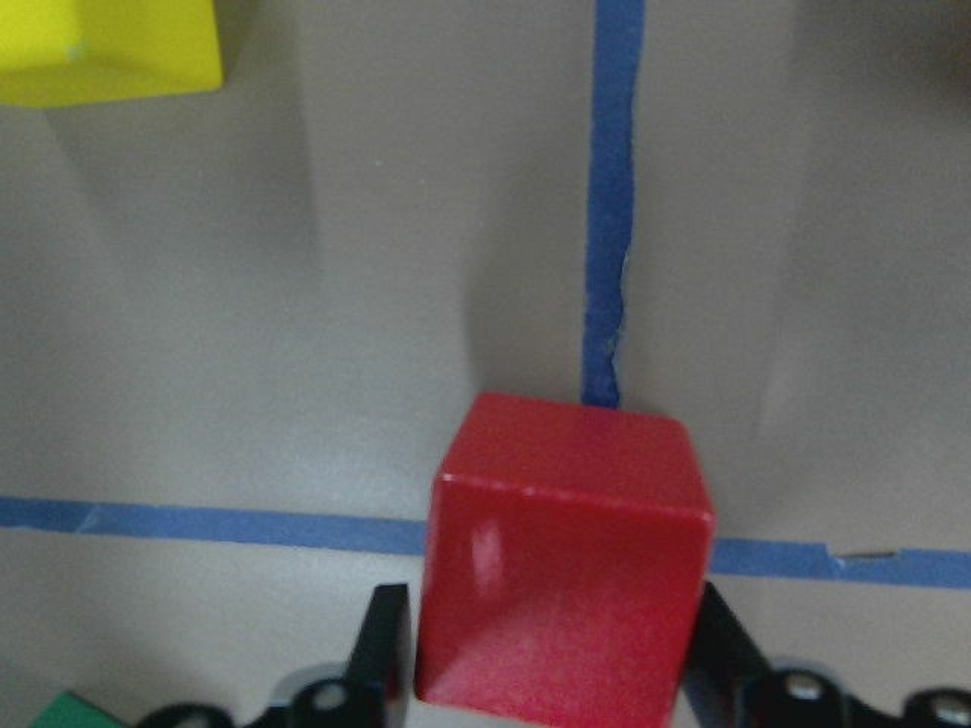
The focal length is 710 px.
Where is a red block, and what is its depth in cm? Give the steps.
Pixel: (571, 530)
Endpoints: (428, 546), (702, 585)
Span in the image = √((702 - 428)² + (585 - 546)²) = 277 px
Real span ≈ 4.8 cm
Depth = focal length · real span / span in the image = 710 · 4.8 / 277 = 12.3 cm
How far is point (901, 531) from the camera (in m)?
0.165
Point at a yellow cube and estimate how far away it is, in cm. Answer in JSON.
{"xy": [69, 52], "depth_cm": 11.5}
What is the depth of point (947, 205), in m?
0.146
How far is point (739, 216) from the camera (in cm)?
15.3
